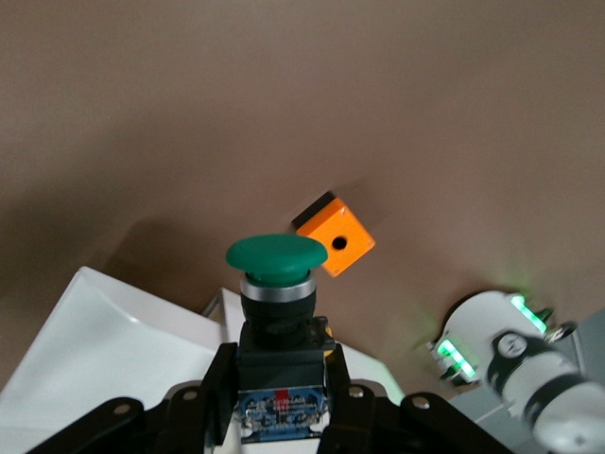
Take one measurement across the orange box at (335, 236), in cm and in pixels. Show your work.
True span ≈ 9.8 cm
Edge pixels: (311, 206), (355, 261)
Span in the image = √((355 − 311)² + (261 − 206)²) = 70 px
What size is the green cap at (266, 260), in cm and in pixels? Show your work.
True span ≈ 3.7 cm
Edge pixels: (226, 260), (326, 260)
Span in the image = 326 − 226 = 100 px
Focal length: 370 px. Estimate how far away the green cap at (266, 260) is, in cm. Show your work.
Depth = focal length × true span ÷ span in the image = 370 × 3.7 ÷ 100 = 13.7 cm
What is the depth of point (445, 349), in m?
0.67
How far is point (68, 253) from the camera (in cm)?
45.8
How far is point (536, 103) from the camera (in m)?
0.53
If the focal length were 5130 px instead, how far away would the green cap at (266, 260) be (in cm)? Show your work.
Depth = focal length × true span ÷ span in the image = 5130 × 3.7 ÷ 100 = 189.8 cm
